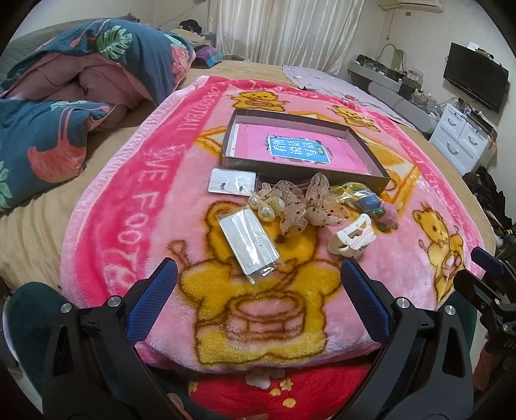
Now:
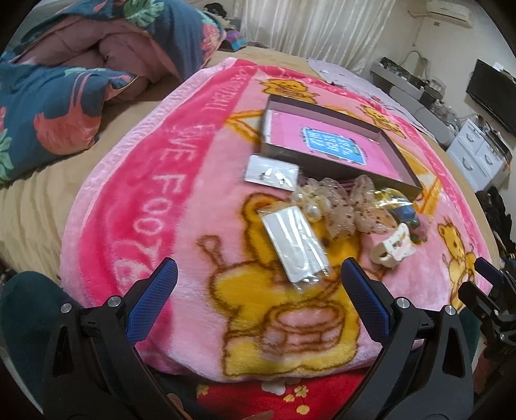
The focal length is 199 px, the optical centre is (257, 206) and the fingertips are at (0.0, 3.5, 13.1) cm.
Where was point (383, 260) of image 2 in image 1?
[342, 250]
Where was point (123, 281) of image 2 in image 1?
[111, 283]
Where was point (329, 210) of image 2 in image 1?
[283, 209]
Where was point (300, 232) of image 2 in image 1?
[252, 231]
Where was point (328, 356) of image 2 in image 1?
[295, 344]
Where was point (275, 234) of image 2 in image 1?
[229, 234]
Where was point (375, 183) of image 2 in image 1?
[331, 179]
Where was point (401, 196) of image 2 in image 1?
[364, 188]
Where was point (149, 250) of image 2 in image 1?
[130, 256]
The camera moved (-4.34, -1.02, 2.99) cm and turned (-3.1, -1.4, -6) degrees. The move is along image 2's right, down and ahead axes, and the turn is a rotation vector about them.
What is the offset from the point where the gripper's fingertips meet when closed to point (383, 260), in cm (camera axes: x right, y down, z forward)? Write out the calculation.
Match in image 1: (342, 250)
Lens distortion: too large to triangulate
Depth ~ 18.6 cm
Right of the camera ~ 14.2 cm
Down from the camera ~ 6.1 cm
From the fingertips = (right, down, depth) - fingertips = (14.2, 6.1, 18.6) - (0.0, 3.5, 13.1) = (14.2, 2.6, 5.5) cm
Is that point where the fingertips would close? no
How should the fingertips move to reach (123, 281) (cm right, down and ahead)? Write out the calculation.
Match in image 1: (111, 283)
Lens distortion: noticeable, but triangulation still works here
With the camera's turn undone = (111, 283) rotated by (3.1, 1.4, 6) degrees = (114, 255)
Shift in y = 255 - 281 = -26 px
Pixels from centre = 255 - 206 = 49 px
Depth = (focal length * move down - pixels from centre * move ahead) / shift = (199 * (-1.02) - 49 * 2.99) / (-26) = (-202.98 - 146.51) / (-26) = -349.49 / (-26) = 13.4 cm
Right of the camera ~ -11.5 cm
Down from the camera ~ 6.6 cm
From the fingertips = (right, down, depth) - fingertips = (-11.5, 6.6, 13.4) - (0.0, 3.5, 13.1) = (-11.5, 3.1, 0.3) cm
Is that point where the fingertips would close? no
